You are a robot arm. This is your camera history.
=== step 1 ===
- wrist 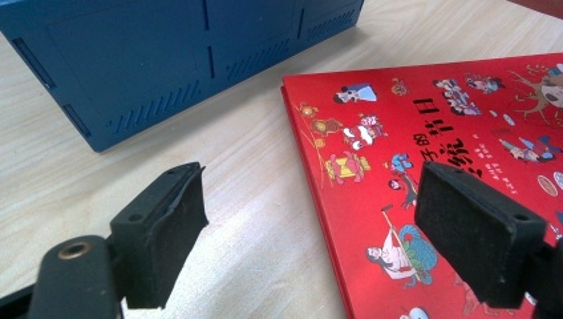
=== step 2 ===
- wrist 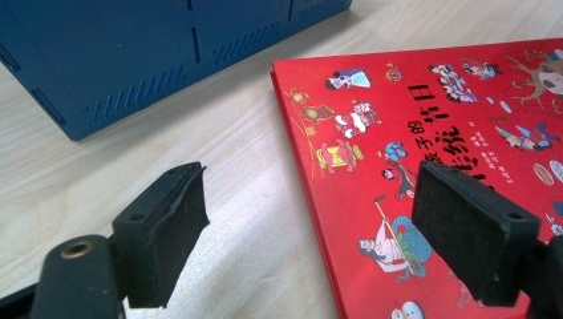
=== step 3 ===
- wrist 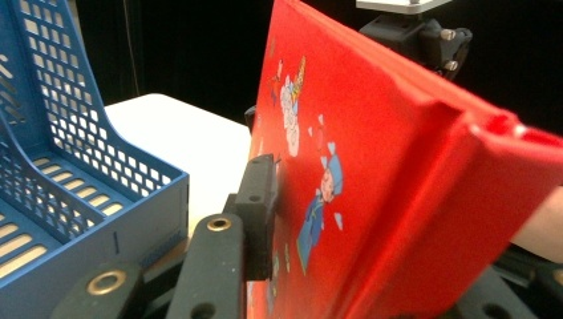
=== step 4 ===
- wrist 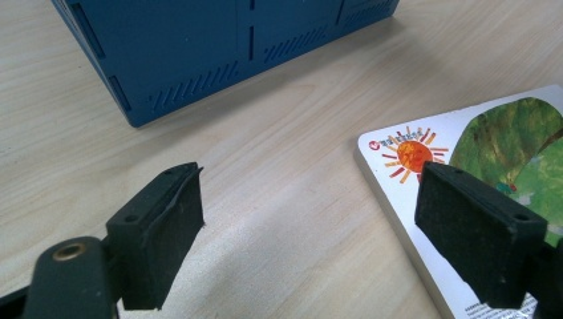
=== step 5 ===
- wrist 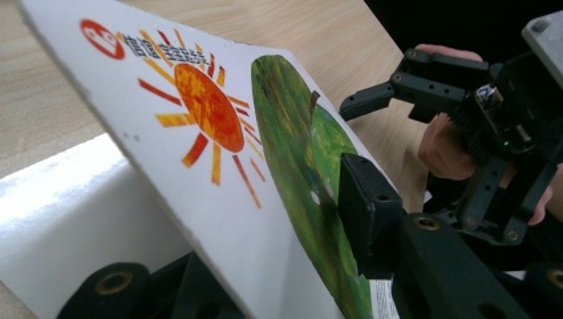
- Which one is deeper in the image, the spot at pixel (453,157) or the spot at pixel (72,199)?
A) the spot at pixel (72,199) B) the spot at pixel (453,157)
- B) the spot at pixel (453,157)
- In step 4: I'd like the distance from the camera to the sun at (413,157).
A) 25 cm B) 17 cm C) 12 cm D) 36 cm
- B) 17 cm
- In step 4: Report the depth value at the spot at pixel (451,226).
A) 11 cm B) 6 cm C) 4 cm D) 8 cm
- D) 8 cm
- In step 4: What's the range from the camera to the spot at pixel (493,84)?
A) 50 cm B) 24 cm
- B) 24 cm
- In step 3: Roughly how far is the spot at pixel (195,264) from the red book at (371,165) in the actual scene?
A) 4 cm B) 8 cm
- A) 4 cm
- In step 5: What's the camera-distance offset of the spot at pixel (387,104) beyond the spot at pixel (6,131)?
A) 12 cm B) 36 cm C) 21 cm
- A) 12 cm
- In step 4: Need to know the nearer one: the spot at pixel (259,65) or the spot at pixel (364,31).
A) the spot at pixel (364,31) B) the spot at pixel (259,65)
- B) the spot at pixel (259,65)
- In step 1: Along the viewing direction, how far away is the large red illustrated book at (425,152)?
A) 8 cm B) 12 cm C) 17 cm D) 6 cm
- C) 17 cm
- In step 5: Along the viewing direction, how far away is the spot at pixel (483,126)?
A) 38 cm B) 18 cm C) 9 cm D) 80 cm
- B) 18 cm
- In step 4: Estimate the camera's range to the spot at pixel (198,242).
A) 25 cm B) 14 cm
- B) 14 cm
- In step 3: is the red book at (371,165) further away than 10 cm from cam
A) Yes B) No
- B) No
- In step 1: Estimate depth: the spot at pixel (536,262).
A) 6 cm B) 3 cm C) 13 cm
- A) 6 cm
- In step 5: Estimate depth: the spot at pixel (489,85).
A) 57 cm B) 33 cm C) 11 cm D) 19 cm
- D) 19 cm
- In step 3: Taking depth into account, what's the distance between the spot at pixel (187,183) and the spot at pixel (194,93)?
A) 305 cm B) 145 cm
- B) 145 cm
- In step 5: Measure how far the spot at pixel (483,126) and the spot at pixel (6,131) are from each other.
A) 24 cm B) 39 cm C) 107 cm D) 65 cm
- A) 24 cm
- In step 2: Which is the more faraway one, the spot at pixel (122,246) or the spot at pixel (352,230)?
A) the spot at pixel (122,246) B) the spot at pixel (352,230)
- B) the spot at pixel (352,230)
